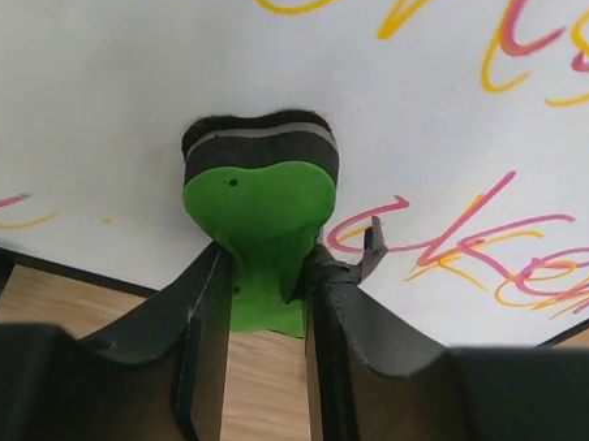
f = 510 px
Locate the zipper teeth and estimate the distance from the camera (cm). I can't spot any zipper teeth.
